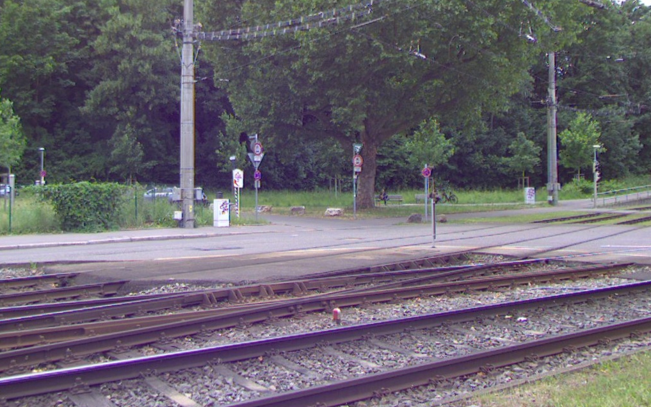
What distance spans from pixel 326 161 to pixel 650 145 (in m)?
36.3

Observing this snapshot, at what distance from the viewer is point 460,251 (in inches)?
625

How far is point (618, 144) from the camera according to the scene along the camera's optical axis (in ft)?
200

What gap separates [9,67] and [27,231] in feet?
105

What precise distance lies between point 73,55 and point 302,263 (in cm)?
4515

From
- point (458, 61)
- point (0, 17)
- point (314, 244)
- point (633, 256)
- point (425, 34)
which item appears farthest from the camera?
point (0, 17)

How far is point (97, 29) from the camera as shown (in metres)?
52.2

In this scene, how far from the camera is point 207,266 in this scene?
1135cm

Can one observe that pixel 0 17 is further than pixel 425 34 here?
Yes

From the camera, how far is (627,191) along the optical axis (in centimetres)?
5489

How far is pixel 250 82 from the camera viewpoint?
4128 centimetres

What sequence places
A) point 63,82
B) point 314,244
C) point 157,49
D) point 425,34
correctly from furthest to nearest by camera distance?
point 63,82 → point 157,49 → point 425,34 → point 314,244

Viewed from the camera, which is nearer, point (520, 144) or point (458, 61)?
point (458, 61)

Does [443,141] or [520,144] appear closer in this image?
[520,144]

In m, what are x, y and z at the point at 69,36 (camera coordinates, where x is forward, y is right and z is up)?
(47.85, -20.58, 12.87)

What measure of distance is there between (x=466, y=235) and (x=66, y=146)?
42.3m

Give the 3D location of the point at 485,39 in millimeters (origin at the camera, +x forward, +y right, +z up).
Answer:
(31635, 7644, 7671)

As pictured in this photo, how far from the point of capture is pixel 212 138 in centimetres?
5412

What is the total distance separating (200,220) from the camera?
85.6 ft

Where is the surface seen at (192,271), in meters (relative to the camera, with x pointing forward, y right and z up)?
(10.60, -2.28, -1.11)

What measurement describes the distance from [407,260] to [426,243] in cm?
282

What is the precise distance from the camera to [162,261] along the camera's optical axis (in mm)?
12092

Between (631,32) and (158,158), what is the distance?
50660 millimetres
